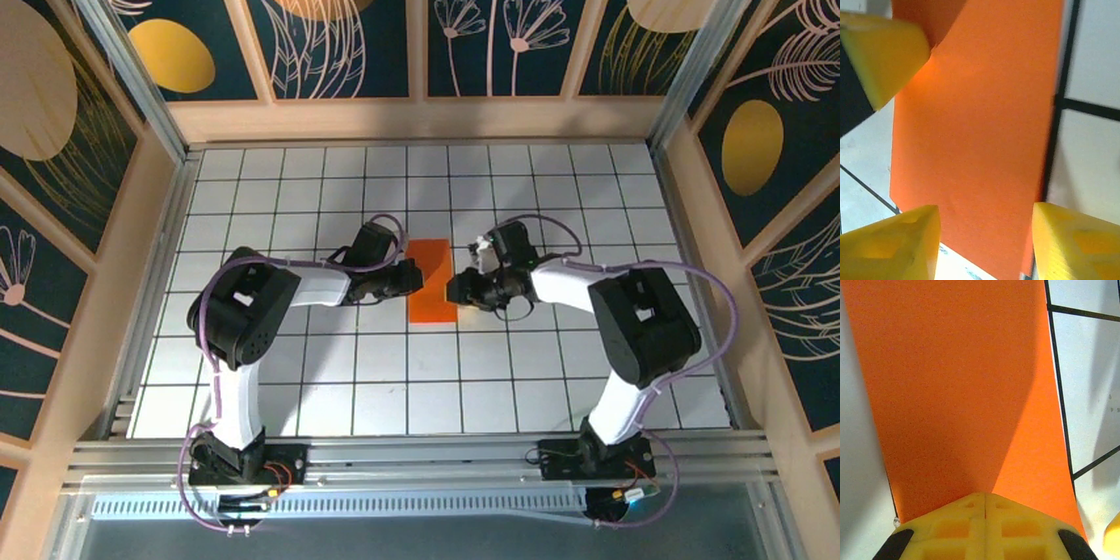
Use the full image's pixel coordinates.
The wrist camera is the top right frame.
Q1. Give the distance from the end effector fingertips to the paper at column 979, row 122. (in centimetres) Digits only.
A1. 4.3

